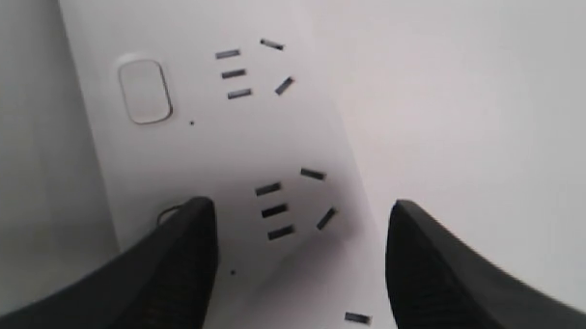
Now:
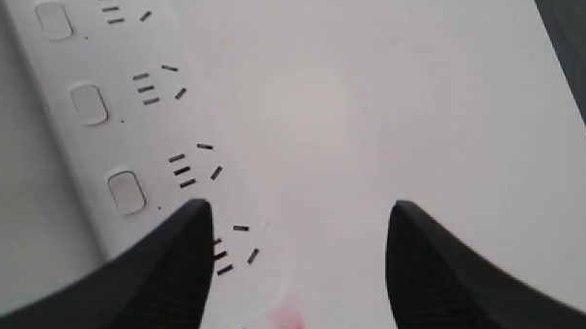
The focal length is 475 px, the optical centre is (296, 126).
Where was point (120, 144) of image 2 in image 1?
[183, 158]
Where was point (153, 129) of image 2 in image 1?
[236, 140]
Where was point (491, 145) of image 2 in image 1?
out of view
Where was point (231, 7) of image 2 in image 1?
out of view
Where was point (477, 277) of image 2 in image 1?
on the gripper
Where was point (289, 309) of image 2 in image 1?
out of view
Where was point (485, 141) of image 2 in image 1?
out of view
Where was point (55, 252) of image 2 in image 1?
hidden
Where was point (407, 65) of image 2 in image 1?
out of view
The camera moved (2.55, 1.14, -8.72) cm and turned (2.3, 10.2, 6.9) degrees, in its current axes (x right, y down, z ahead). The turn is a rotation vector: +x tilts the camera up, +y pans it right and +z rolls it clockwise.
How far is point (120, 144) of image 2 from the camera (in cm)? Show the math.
Match in image 1: (183, 158)
Lens distortion: small
With the camera's turn undone = (183, 158) rotated by (-2.3, -10.2, -6.9) degrees = (94, 199)
Parallax in y = 199 - 144 = 55 px
Pixels from centre = 199 - 126 = 73 px
Depth = (focal length * move down - pixels from centre * move ahead) / parallax = (475 * 1.14 - 73 * (-8.72)) / 55 = (541.5 - (-636.56)) / 55 = 1178.06 / 55 = 21.4 cm
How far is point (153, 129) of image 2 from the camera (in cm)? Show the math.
Match in image 1: (236, 140)
Lens distortion: small
With the camera's turn undone = (236, 140) rotated by (-2.3, -10.2, -6.9) degrees = (151, 173)
Parallax in y = 173 - 129 = 44 px
Pixels from centre = 173 - 126 = 47 px
Depth = (focal length * move down - pixels from centre * move ahead) / parallax = (475 * 1.14 - 47 * (-8.72)) / 44 = (541.5 - (-409.84)) / 44 = 951.34 / 44 = 21.6 cm
